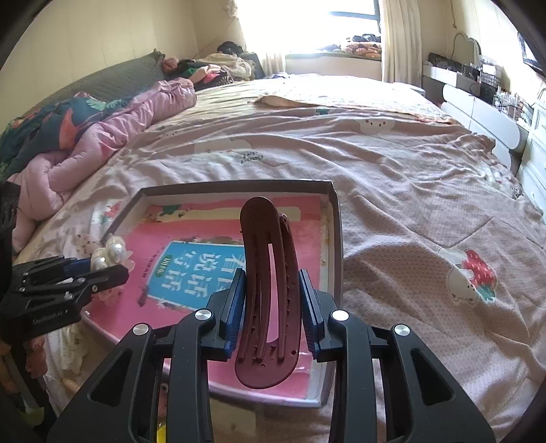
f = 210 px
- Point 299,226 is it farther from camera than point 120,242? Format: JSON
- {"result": true}
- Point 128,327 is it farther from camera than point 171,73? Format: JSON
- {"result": false}
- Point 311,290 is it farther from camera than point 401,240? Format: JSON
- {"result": false}
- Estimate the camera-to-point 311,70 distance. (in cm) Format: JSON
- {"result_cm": 204.9}
